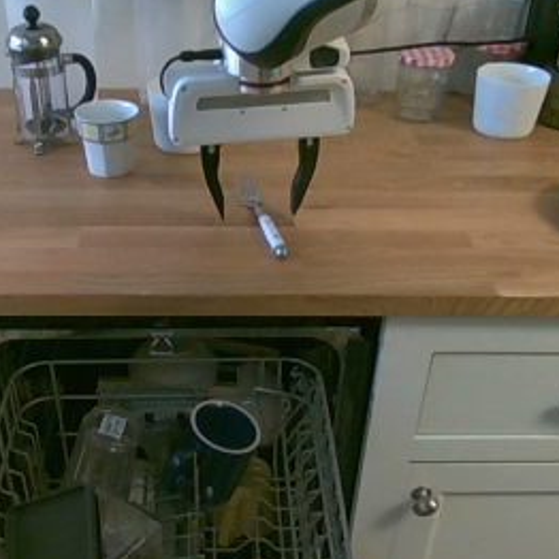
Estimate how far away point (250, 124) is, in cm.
90.2
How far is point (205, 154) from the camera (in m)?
0.928
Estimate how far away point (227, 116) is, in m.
0.894
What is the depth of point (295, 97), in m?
0.889
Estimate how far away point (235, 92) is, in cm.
87.8
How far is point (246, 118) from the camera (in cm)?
89.7
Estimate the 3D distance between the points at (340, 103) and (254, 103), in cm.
9.0
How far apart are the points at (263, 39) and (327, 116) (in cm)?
22.3
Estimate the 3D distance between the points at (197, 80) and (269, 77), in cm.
7.6
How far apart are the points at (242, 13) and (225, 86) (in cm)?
18.0
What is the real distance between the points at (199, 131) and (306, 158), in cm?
12.7
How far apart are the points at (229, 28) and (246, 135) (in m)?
0.204
